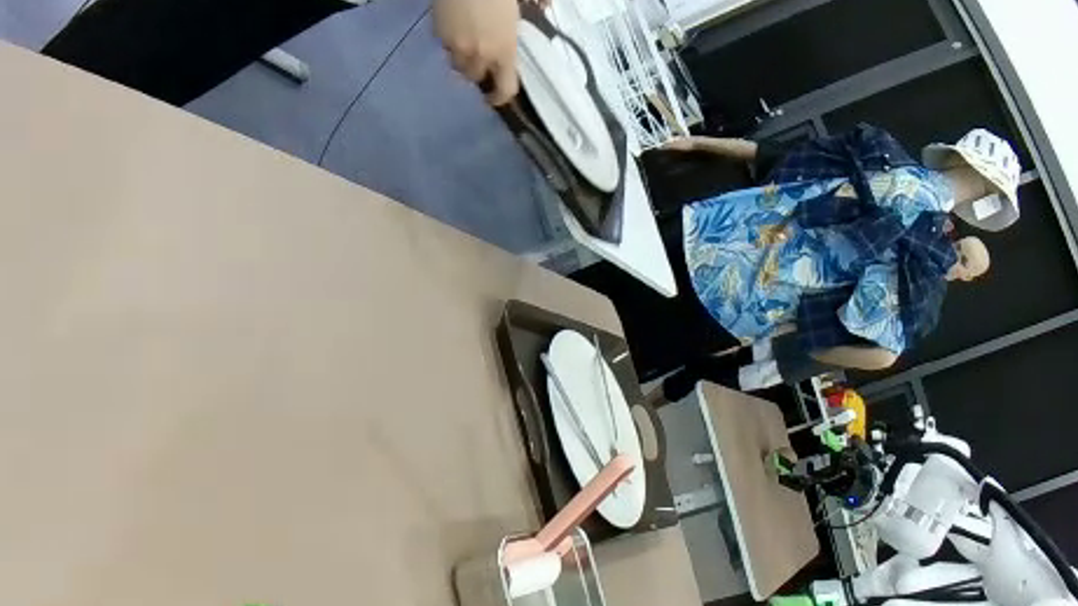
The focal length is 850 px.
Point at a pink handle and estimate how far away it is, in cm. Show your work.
Position in the image: (555, 527)
Edges: (540, 548), (630, 458)
Span in the image = √((630 - 540)² + (548 - 458)²) = 127 px
Actual span ≈ 10.8 cm
Distance from the camera = focal length × actual span / span in the image = 850 × 10.8 / 127 = 72.3 cm
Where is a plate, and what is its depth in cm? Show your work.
Position in the image: (571, 352)
Edges: (558, 332), (632, 524)
Span in the image = √((632 - 558)² + (524 - 332)²) = 206 px
Actual span ≈ 25.0 cm
Distance from the camera = focal length × actual span / span in the image = 850 × 25.0 / 206 = 103.2 cm
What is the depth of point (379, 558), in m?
0.62
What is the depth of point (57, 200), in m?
0.45
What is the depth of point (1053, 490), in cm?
383.1
